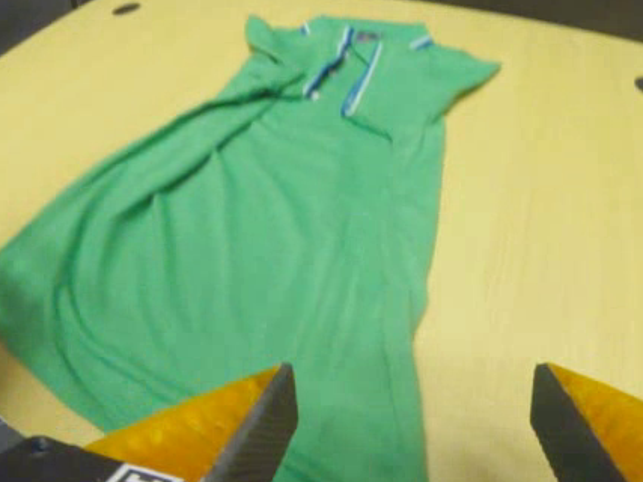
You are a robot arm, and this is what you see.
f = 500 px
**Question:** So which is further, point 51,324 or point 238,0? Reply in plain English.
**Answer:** Of point 51,324 and point 238,0, the one farther from the camera is point 238,0.

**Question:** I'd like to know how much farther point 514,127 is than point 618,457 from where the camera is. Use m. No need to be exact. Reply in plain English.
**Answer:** The extra depth of point 514,127 over point 618,457 is 0.34 m.

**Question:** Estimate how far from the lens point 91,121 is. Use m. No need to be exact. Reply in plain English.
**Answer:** Point 91,121 has a depth from the camera of 0.48 m.

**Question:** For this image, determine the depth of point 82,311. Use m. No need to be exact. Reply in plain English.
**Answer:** Along the camera's viewing axis, point 82,311 is 0.32 m out.

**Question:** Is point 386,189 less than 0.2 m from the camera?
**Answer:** Nope

